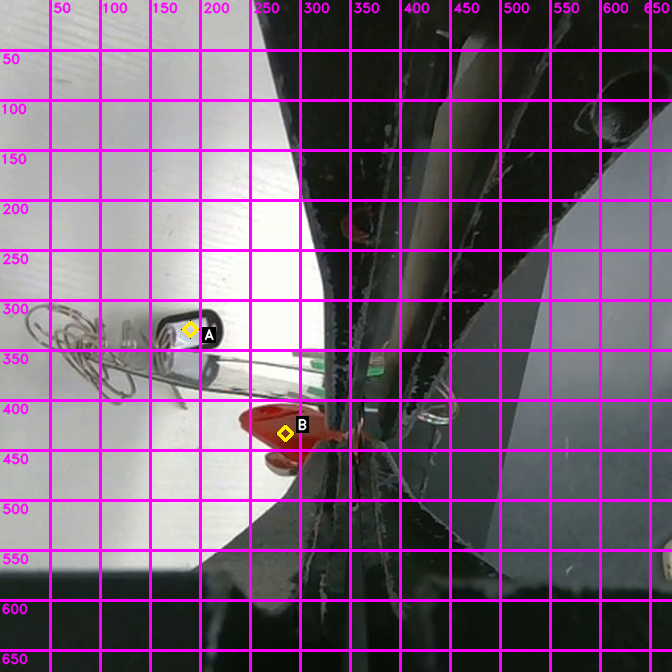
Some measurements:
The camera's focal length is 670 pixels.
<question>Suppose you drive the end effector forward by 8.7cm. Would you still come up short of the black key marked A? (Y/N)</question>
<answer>Y</answer>
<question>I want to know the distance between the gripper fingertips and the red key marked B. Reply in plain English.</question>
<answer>The red key marked B lies roughly 2.1cm from the fingertips.</answer>
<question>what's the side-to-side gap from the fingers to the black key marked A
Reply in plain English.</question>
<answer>The side offset from the fingertips to the black key marked A works out to 9.3cm to the left.</answer>
